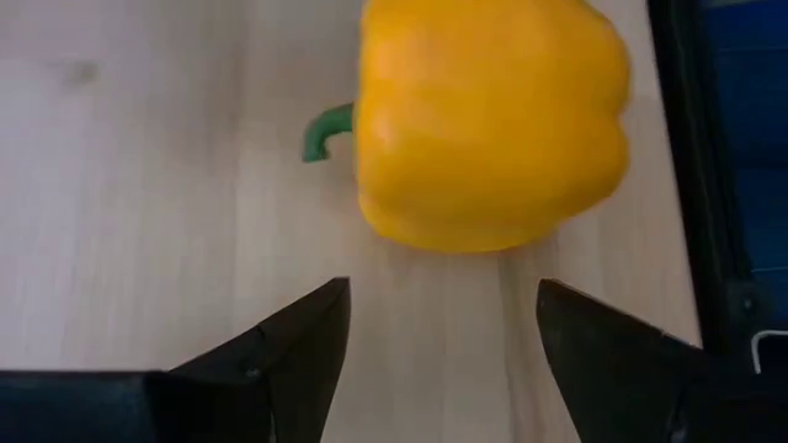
distance from camera to the pepper @ (486,117): 3.3 inches
gripper-frame vertical shift to the pepper @ (486,117): 1.9 inches up
sideways offset of the pepper @ (486,117) from fingertips: 0.3 inches right
